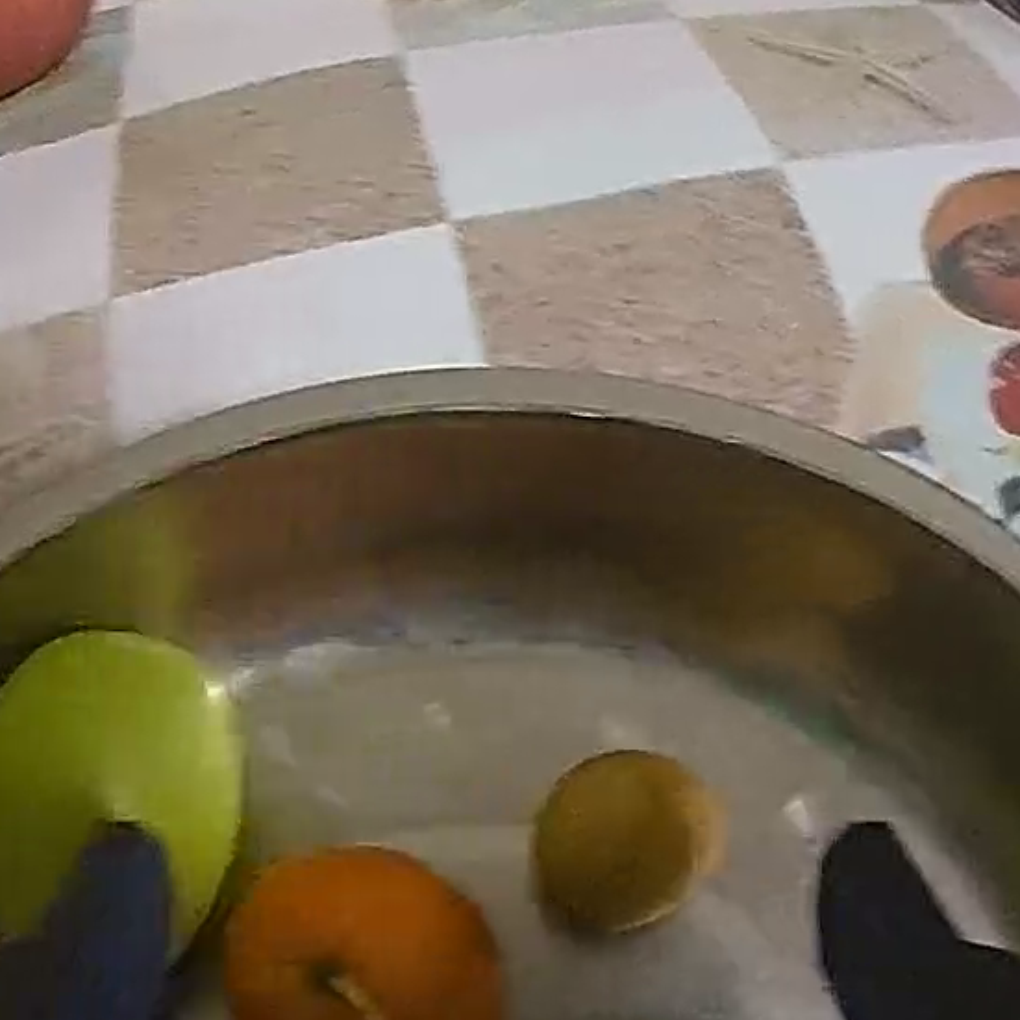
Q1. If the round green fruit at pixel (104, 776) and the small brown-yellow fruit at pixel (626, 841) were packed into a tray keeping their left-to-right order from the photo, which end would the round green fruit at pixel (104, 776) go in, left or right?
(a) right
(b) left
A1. (b) left

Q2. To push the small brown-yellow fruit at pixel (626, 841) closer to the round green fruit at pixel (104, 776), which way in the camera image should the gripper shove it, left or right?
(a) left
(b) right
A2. (a) left

